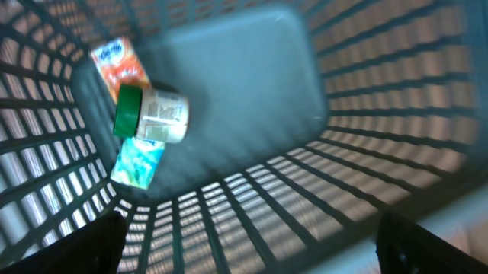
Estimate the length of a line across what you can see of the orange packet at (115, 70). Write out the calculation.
Real size ≈ 5.0 cm
Edges: (102, 77), (138, 59)
Size in the image = √((138 - 102)² + (77 - 59)²) = 40 px
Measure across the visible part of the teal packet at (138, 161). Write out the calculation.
Real size ≈ 5.0 cm
Edges: (119, 153), (155, 168)
Size in the image = √((155 - 119)² + (168 - 153)²) = 39 px
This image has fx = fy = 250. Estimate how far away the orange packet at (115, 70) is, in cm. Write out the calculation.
Distance from the camera = focal length × real size / size in the image = 250 × 5.0 / 40 = 31.2 cm
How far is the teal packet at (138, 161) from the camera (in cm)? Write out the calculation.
Distance from the camera = focal length × real size / size in the image = 250 × 5.0 / 39 = 32.1 cm
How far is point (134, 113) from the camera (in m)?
0.28
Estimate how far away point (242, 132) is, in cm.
39.7
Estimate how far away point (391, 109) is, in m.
0.31
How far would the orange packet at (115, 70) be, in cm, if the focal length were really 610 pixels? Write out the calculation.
Distance from the camera = focal length × real size / size in the image = 610 × 5.0 / 40 = 76.2 cm
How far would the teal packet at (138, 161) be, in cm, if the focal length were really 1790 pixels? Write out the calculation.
Distance from the camera = focal length × real size / size in the image = 1790 × 5.0 / 39 = 229.5 cm
